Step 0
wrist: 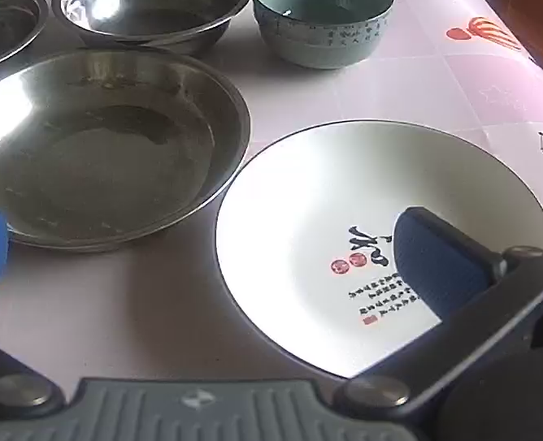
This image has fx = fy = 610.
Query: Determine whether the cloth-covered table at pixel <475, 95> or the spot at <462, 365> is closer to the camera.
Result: spot at <462, 365>
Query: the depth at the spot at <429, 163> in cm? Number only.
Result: 38.9
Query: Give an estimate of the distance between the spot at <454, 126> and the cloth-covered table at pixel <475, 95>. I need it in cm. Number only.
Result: 5.2
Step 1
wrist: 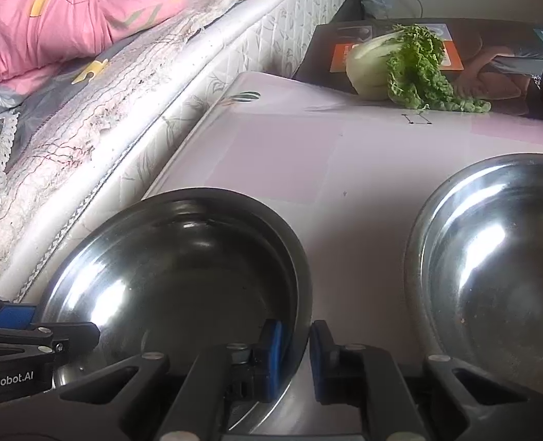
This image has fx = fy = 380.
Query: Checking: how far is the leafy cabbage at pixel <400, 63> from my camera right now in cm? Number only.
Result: 36.9
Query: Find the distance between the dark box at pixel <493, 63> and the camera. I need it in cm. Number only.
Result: 44.5
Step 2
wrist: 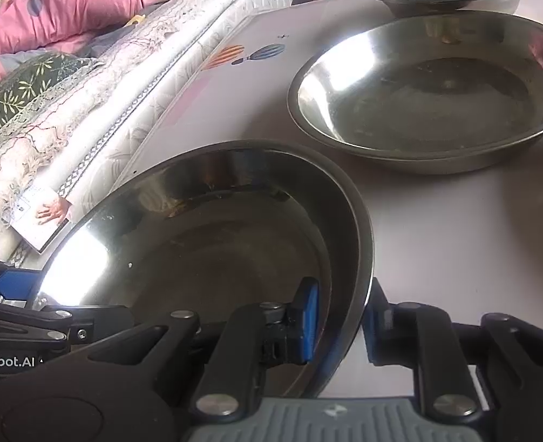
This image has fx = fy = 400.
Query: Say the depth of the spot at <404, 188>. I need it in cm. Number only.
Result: 22.1
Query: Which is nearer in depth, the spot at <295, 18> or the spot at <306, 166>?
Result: spot at <306, 166>
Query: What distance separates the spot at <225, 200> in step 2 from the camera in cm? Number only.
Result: 22.2
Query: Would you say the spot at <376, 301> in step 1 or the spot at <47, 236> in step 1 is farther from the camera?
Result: spot at <47, 236> in step 1
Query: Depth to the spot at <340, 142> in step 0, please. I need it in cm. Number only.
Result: 38.6
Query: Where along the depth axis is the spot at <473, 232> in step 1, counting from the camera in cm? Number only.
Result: 19.0
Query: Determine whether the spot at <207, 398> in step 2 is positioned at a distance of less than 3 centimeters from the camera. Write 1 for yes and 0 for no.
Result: 0
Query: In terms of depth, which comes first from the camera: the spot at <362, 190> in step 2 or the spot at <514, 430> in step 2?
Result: spot at <514, 430> in step 2
